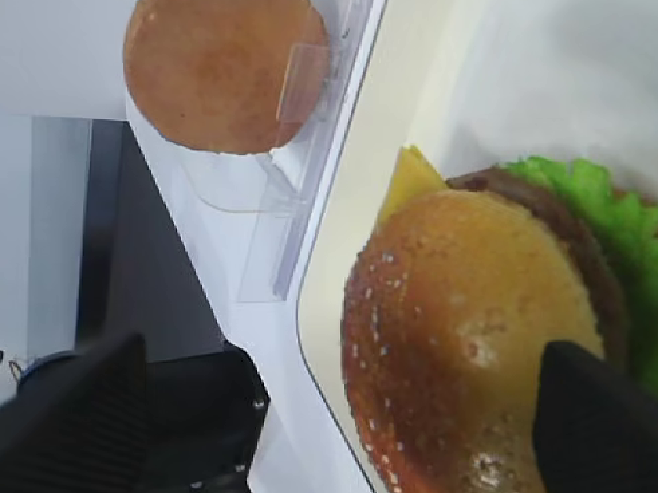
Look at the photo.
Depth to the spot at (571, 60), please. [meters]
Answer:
0.202 m.
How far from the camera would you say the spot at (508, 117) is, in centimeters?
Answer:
22.6 cm.
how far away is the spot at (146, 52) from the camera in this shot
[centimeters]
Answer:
29.2 cm.
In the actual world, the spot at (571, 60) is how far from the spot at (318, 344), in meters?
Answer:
0.174 m.
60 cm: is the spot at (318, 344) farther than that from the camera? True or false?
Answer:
False.
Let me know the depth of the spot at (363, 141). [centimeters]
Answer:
27.7 cm.
